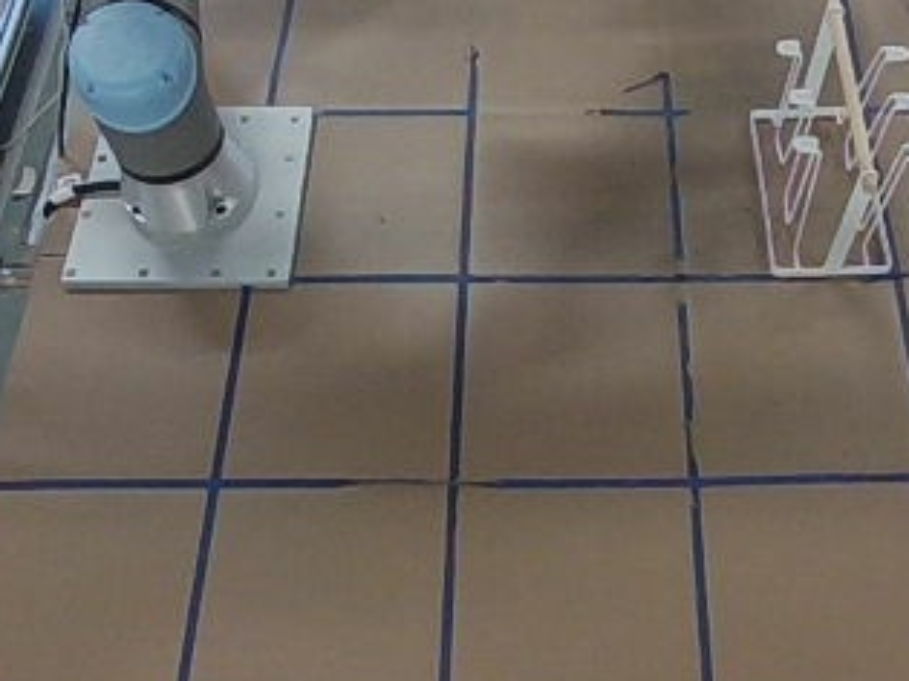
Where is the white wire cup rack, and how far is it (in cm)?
(820, 220), 120.2 cm
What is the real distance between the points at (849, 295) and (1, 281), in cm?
173.5
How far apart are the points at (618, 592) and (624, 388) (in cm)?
21.7
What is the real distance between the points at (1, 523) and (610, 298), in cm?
65.4
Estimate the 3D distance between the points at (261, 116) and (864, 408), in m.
0.777
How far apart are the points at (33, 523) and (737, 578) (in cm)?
68.5
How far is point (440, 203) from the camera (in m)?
1.231
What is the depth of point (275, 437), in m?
1.087
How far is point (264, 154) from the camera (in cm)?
124.2
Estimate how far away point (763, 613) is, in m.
0.995
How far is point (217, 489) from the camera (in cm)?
106.0
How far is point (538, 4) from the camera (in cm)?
139.1
